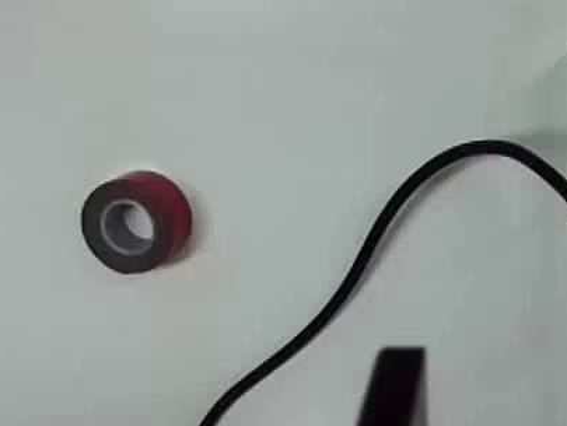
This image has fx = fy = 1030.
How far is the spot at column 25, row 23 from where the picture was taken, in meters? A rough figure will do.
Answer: approximately 0.59m
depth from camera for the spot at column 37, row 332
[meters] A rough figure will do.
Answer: approximately 0.64m
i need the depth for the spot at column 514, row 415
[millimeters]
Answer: approximately 566mm
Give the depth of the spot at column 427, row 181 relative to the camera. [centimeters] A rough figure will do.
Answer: approximately 55cm
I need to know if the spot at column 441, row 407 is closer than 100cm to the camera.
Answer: yes
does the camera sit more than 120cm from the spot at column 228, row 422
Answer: no
